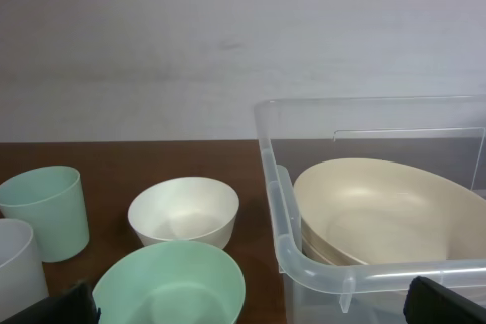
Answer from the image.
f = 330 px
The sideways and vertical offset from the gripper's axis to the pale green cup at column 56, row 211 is 19 cm to the left and 9 cm down.
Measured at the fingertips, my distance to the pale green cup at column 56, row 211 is 29 cm.
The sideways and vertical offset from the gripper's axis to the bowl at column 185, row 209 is 9 cm to the left and 14 cm down.
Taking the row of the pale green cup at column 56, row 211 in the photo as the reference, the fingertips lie below it.
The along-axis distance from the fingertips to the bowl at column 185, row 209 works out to 28 cm.
